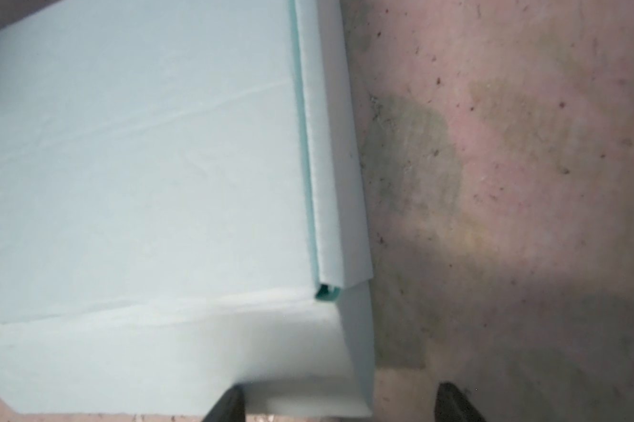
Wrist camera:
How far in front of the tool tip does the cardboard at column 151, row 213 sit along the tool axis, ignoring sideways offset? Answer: 19 millimetres
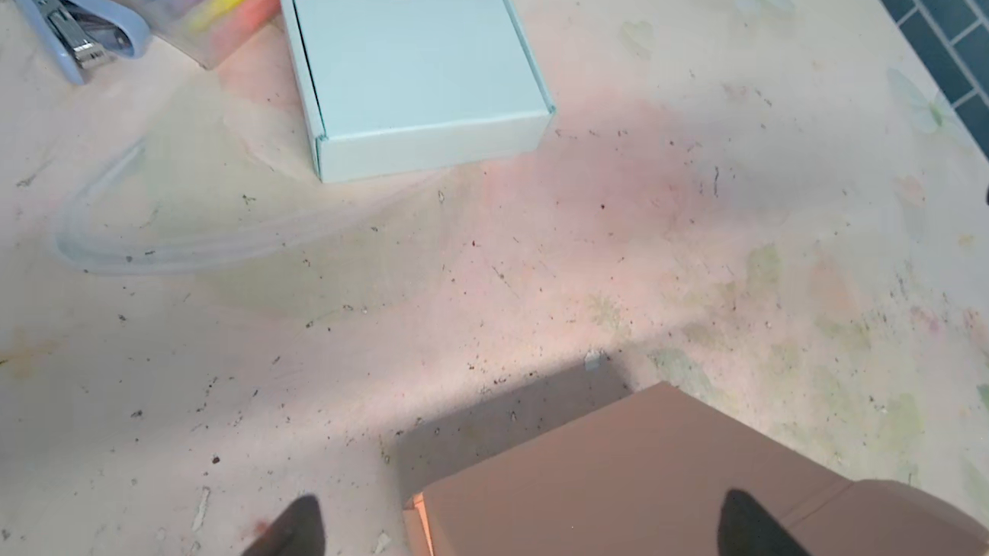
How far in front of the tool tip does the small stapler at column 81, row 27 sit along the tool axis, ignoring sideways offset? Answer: 250 millimetres
